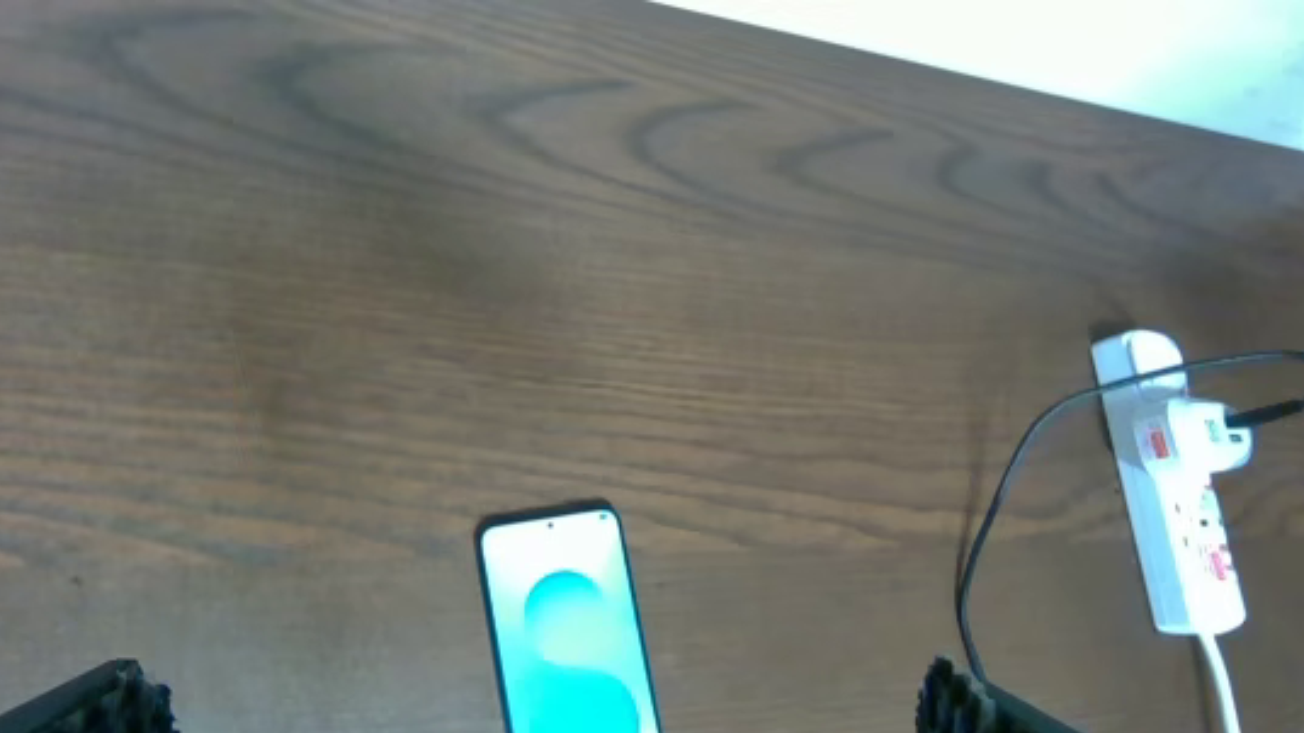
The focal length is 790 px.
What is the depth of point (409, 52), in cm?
43.6
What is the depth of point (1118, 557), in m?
0.523
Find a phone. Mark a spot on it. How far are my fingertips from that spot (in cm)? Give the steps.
Where the fingertips would meet: at (542, 716), depth ≈ 9.5 cm
Phone: at (579, 702), depth ≈ 37.4 cm
Forward = object depth - fingertip depth = 37.4 - 9.5 = 27.9 cm
Right of the fingertips ≈ 1.5 cm
Down from the fingertips ≈ 9.2 cm
Straight-line distance = √(forward² + right² + down²) = √(27.9² + 1.5² + 9.2²) = 29.4 cm
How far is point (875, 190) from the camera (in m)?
0.529
